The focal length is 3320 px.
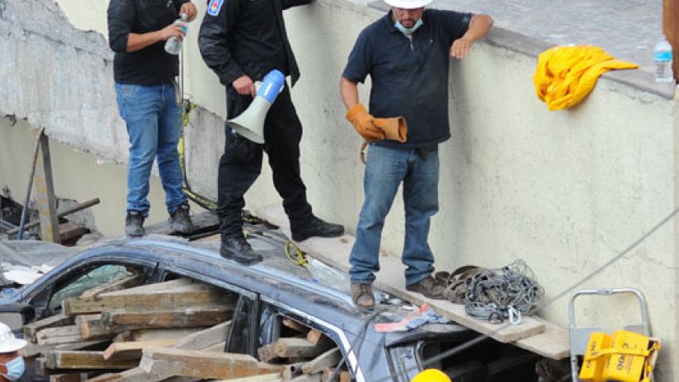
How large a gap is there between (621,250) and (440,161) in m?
2.56

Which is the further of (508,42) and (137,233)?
(137,233)

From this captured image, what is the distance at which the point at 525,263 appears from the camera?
59.6ft

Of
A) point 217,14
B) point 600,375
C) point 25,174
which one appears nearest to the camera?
point 600,375

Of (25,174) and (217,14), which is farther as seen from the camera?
(25,174)

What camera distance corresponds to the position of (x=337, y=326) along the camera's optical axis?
17.0m

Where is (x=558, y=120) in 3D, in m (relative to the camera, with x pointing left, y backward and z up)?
(-1.13, -17.09, 0.36)

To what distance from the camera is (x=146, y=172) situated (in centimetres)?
2140

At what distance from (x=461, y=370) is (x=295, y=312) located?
3.53ft

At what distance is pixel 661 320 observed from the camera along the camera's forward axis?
16575mm

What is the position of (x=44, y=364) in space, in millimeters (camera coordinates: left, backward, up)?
(1660, -18690, -976)

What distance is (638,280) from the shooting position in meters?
16.7

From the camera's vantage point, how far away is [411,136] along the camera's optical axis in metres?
18.0

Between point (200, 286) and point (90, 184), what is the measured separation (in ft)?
36.3

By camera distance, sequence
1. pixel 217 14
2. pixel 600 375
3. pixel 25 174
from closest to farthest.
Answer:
pixel 600 375, pixel 217 14, pixel 25 174

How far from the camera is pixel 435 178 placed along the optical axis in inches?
730

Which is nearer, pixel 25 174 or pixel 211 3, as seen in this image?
pixel 211 3

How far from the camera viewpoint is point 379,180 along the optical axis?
1827 cm

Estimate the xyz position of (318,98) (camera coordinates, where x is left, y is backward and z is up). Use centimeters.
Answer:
(13, -2085, 58)

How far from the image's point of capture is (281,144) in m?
20.1

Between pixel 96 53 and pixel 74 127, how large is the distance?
1.40 metres

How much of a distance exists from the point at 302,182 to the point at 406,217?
1988 mm

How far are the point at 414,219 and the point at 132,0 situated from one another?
115 inches
